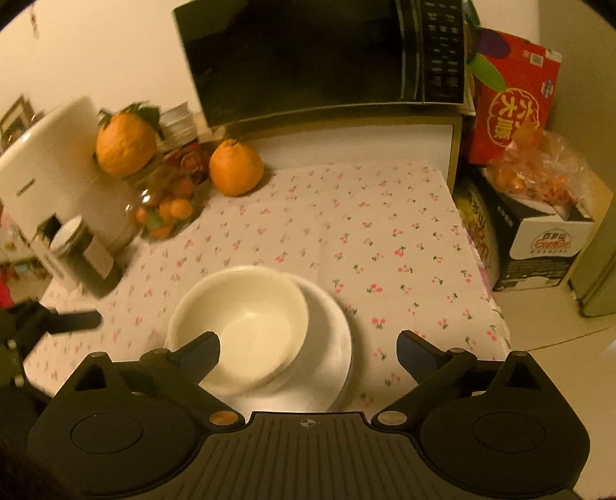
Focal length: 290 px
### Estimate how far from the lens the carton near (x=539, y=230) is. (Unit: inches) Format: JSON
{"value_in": 18.2}

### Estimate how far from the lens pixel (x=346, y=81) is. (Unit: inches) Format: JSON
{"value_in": 14.7}

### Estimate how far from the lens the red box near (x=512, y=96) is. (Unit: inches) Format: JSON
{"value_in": 17.4}

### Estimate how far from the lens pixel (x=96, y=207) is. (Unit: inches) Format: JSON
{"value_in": 14.8}

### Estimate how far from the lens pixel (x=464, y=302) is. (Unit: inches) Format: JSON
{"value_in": 11.0}

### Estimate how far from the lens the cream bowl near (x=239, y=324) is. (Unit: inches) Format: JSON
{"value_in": 10.2}

